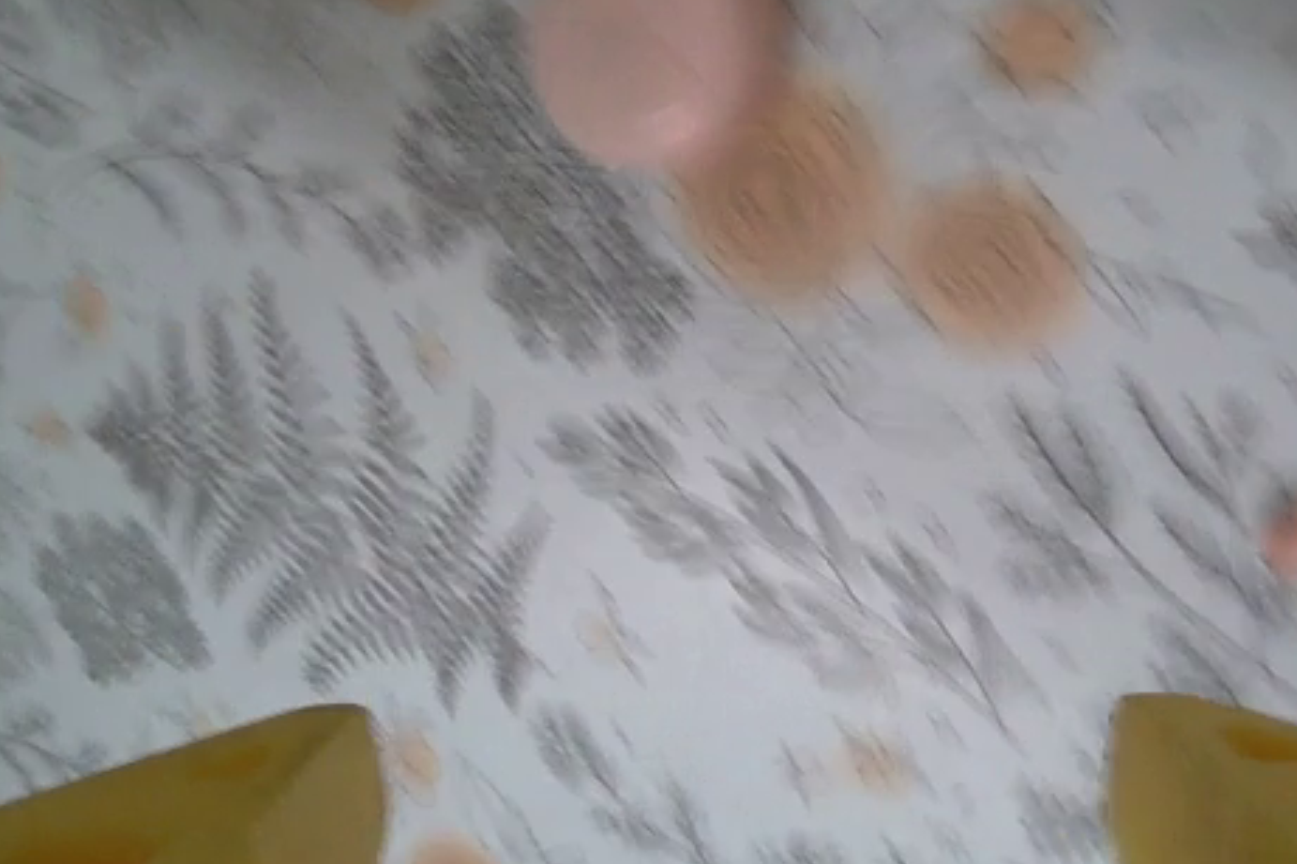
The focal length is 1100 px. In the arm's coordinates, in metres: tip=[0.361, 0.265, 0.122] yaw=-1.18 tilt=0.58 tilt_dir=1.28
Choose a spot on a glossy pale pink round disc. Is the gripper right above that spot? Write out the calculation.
Glossy pale pink round disc: at (659, 15)
Going straight down, the gripper lands at: (1027, 484)
Gap right in the image ≈ -0.058 m
Gap up in the image ≈ 0.082 m
Image right, in the arm's axes = (cos(yaw), sin(yaw)) = (cos(-1.18), sin(-1.18)) = (0.381, -0.925)
Image up, in the arm's axes = (-sin(yaw), cos(yaw)) = (0.925, 0.381)
Move = gap right × image right + gap up × image up = -0.058 × (0.381, -0.925) + 0.082 × (0.925, 0.381) = (0.054, 0.085) m
Target = tip + move = (0.361, 0.265) + (0.054, 0.085) = (0.415, 0.350) m
Distance to move = √(0.054² + 0.085²) = 0.101 m
Lined up (within 0.02 m)? 0.101 ≥ 0.02, so no
